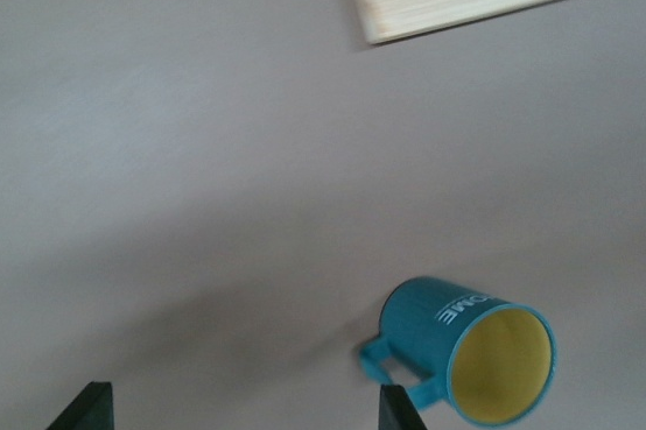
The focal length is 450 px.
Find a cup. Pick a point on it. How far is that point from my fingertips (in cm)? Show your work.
Where the fingertips would meet: at (248, 393), depth ≈ 16.4 cm
Cup: at (460, 342), depth ≈ 27.8 cm
Forward = object depth - fingertip depth = 27.8 - 16.4 = 11.4 cm
Right of the fingertips ≈ 12.4 cm
Down from the fingertips ≈ 1.2 cm
Total distance = sqrt(forward^2 + right^2 + down^2) = sqrt(11.4^2 + 12.4^2 + 1.2^2) = 16.9 cm
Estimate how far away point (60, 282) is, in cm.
29.6
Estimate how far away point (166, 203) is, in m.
0.308
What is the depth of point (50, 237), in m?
0.291
